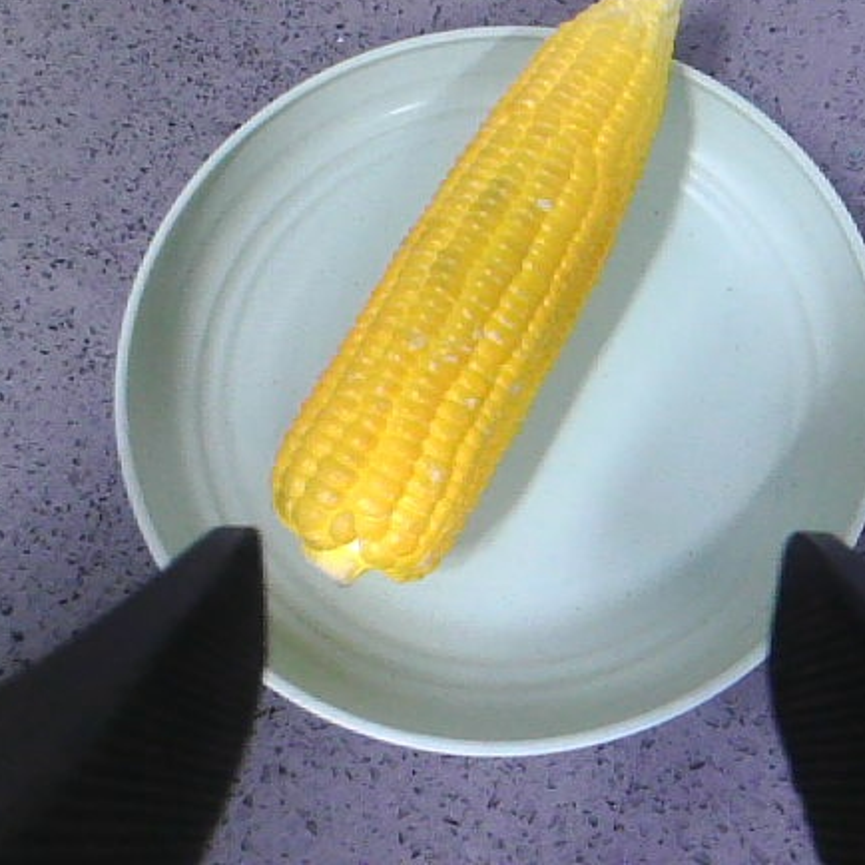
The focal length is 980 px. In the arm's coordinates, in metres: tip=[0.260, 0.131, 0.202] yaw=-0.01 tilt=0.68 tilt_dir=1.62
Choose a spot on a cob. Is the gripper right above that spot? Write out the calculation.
Cob: pixel (393, 447)
Spot straight below the gripper: (535, 632)
Offset right in the image ≈ -0.031 m
Offset up in the image ≈ 0.038 m
Image right, in the arm's axes = (cos(yaw), sin(yaw)) = (cos(-0.01), sin(-0.01)) = (1.000, -0.010)
Image up, in the arm's axes = (-sin(yaw), cos(yaw)) = (0.010, 1.000)
Move = offset right × image right + offset up × image up = -0.031 × (1.000, -0.010) + 0.038 × (0.010, 1.000) = (-0.031, 0.038) m
New position = tip + move = (0.260, 0.131) + (-0.031, 0.038) = (0.229, 0.169) m
Distance to move = √((-0.031)² + 0.038²) = 0.049 m
Lined up (within 0.02 m)? 0.049 ≥ 0.02, so no
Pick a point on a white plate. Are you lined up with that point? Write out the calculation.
White plate: pixel (712, 417)
Spot straight below the gripper: (535, 632)
Offset right in the image ≈ 0.046 m
Offset up in the image ≈ 0.056 m
Image right, in the arm's axes = (cos(yaw), sin(yaw)) = (cos(-0.01), sin(-0.01)) = (1.000, -0.010)
Image up, in the arm's axes = (-sin(yaw), cos(yaw)) = (0.010, 1.000)
Move = offset right × image right + offset up × image up = 0.046 × (1.000, -0.010) + 0.056 × (0.010, 1.000) = (0.047, 0.056) m
New position = tip + move = (0.260, 0.131) + (0.047, 0.056) = (0.307, 0.187) m
Distance to move = √(0.047² + 0.056²) = 0.073 m
Lined up (within 0.02 m)? 0.073 ≥ 0.02, so no
